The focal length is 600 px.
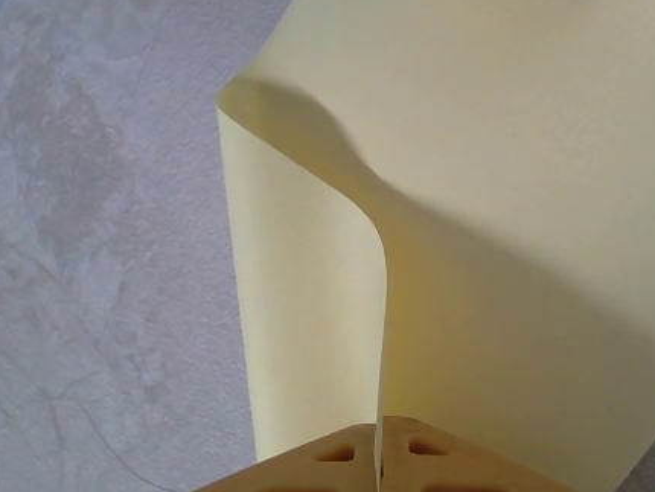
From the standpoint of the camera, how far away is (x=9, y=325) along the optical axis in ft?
0.616

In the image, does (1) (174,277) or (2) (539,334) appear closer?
(2) (539,334)

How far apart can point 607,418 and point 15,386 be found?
16.6cm

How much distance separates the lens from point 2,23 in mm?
202

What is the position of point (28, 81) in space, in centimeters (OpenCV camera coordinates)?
(-9.1, -5.0, 18.9)

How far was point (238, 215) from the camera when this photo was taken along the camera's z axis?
127 millimetres

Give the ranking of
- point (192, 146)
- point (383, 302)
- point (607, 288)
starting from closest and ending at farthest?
1. point (607, 288)
2. point (383, 302)
3. point (192, 146)

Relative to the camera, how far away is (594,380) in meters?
0.082

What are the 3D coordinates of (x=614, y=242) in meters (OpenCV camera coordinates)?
(0.040, 0.000, 0.081)

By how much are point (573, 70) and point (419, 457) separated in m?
0.060

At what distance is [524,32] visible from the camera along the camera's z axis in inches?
3.57

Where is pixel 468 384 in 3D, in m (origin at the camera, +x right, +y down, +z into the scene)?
(0.022, 0.022, 0.093)

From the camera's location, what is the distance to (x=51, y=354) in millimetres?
172

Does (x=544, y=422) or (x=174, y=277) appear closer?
(x=544, y=422)

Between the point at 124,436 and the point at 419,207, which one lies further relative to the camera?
the point at 124,436

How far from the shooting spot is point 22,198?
18.8 cm

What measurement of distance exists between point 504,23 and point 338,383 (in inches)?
2.66

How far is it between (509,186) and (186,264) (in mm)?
78

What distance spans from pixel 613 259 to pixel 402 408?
0.138ft

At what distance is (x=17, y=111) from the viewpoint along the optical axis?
7.56 inches

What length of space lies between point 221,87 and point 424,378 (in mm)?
78

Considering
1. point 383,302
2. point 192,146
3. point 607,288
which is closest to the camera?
point 607,288

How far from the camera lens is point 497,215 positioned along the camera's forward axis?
9.2 centimetres
